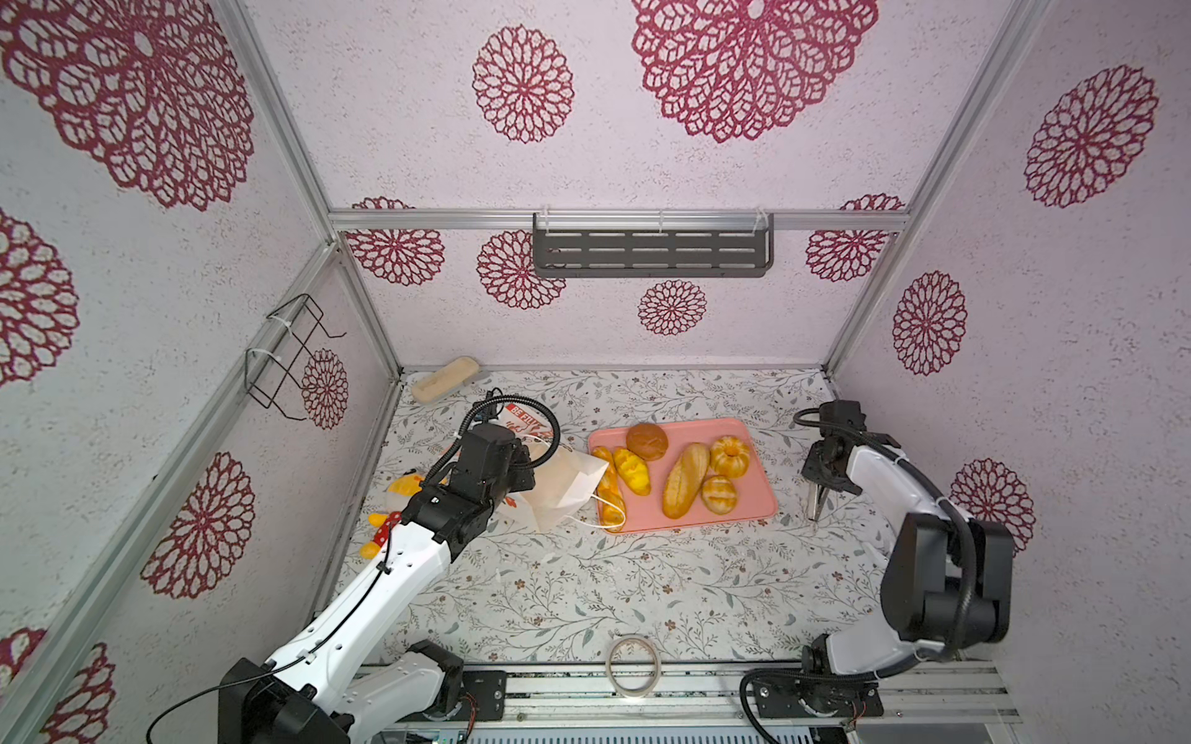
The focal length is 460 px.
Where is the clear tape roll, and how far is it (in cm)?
(656, 654), 78.0 cm
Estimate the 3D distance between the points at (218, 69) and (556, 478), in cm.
85.2
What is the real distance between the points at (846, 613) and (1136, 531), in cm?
40.6
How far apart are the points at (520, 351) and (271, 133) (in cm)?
65.7
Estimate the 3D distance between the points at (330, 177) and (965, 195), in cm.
119.0
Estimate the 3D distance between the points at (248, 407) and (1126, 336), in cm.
122.0
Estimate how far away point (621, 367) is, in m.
1.267
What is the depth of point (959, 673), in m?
0.790
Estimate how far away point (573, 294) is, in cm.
111.4
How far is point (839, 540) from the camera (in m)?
0.935
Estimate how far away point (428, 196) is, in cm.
92.5
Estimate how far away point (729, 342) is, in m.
1.235
